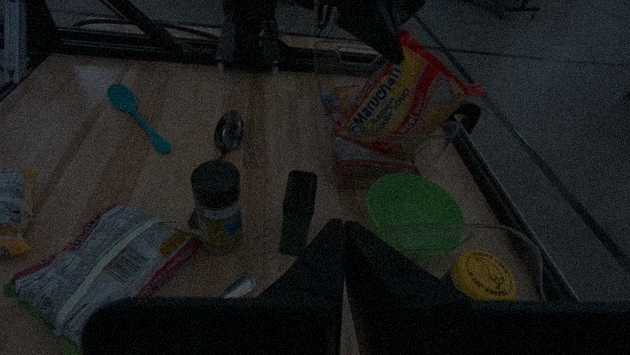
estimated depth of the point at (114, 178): 16.1in
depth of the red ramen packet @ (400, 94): 13.9in
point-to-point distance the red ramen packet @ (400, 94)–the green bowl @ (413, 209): 6.5in
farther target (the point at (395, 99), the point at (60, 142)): The point at (60, 142)
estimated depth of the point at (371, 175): 17.3in
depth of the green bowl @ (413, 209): 17.2in
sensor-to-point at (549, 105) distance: 107.3in
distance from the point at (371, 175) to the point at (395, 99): 4.6in
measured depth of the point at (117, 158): 17.1in
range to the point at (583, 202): 74.2in
